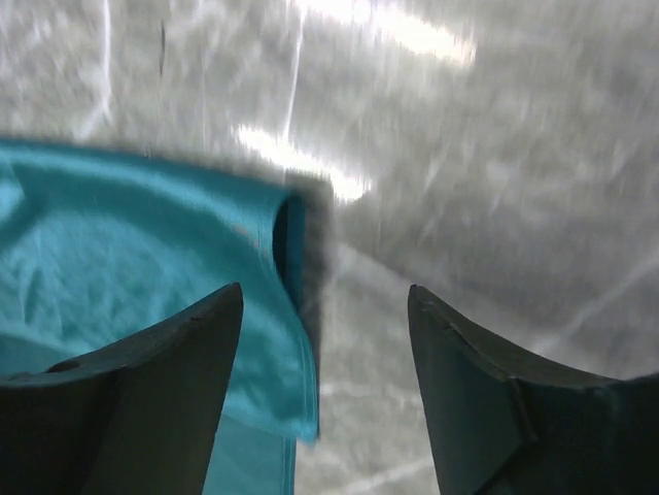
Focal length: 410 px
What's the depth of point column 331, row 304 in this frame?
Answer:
about 19 cm
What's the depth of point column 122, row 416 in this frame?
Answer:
about 7 cm
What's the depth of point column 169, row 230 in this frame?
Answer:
about 22 cm
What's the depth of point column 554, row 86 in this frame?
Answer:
about 12 cm
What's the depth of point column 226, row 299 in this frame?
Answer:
about 13 cm
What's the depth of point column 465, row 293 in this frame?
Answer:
about 16 cm
